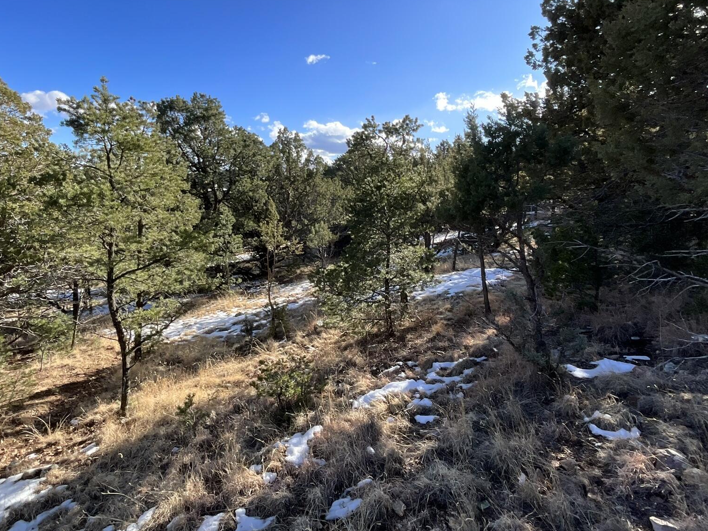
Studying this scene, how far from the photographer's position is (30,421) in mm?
6326

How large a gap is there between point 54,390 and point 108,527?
7163 mm

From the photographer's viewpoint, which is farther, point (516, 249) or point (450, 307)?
point (450, 307)

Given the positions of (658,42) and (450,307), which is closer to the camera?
(658,42)

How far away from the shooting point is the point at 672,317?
251 inches

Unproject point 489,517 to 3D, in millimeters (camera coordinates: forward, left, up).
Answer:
(3003, -986, -1902)

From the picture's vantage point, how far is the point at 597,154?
19.8ft

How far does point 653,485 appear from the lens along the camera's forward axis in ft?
10.1

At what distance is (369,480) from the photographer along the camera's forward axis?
344 cm

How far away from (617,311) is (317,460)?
6.22m

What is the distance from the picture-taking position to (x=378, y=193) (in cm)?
740

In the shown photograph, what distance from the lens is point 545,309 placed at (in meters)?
8.44

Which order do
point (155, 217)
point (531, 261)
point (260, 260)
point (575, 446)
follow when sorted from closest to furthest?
point (575, 446), point (155, 217), point (531, 261), point (260, 260)

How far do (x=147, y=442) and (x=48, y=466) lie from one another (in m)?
1.49

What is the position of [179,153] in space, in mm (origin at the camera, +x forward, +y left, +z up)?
(9772, 5695, 3665)

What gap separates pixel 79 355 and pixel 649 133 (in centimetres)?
1564

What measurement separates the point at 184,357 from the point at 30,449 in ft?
15.1

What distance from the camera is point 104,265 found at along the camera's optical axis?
5046mm

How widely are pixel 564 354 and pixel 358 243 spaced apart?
4.03 m

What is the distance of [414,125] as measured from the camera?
65.5ft

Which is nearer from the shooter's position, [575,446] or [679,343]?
[575,446]

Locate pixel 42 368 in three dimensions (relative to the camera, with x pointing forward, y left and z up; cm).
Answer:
(920, 949, -308)

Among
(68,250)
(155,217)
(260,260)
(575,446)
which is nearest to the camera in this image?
(575,446)
